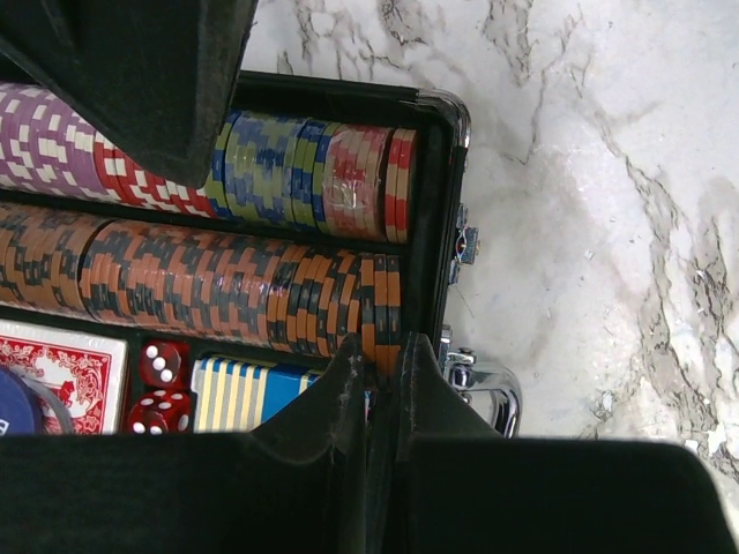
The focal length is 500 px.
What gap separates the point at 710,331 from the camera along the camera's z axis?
185 mm

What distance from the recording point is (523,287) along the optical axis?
19.7 centimetres

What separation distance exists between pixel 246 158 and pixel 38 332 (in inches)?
4.51

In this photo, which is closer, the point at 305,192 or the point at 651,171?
the point at 305,192

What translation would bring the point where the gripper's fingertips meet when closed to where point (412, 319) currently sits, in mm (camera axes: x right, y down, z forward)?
(8, -7, 15)

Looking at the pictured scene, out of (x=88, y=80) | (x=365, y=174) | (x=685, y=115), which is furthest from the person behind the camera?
(x=685, y=115)

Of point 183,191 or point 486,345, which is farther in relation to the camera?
point 486,345

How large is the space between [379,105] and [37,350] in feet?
0.533

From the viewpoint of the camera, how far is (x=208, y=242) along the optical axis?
17.7 cm

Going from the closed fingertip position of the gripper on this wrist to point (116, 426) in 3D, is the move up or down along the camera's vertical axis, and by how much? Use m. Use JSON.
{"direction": "down", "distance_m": 0.037}

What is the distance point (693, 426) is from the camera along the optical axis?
0.186 metres

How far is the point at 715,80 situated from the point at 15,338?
11.53 inches

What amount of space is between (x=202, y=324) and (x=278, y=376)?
0.033m

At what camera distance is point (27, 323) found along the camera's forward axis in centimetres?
20.7

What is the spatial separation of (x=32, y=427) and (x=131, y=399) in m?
0.034

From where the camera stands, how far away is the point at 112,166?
0.177 meters

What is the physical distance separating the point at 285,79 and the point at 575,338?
5.77 inches

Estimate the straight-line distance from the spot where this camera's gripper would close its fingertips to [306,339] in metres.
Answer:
0.032

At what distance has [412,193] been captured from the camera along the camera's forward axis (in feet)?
0.538

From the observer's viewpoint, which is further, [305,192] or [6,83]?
[6,83]

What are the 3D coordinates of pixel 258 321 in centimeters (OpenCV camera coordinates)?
(-3.6, 1.5, 16.8)

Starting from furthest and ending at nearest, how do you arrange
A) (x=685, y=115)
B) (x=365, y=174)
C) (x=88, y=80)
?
(x=685, y=115) → (x=365, y=174) → (x=88, y=80)

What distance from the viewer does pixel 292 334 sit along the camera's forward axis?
0.167 metres

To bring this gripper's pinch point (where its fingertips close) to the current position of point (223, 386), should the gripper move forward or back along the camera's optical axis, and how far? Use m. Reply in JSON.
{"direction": "forward", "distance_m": 0.041}

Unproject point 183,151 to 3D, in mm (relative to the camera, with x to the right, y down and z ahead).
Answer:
(-36, -25, 102)

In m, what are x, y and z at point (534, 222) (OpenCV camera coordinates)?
(0.066, -0.022, 0.196)

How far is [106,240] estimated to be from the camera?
17.9cm
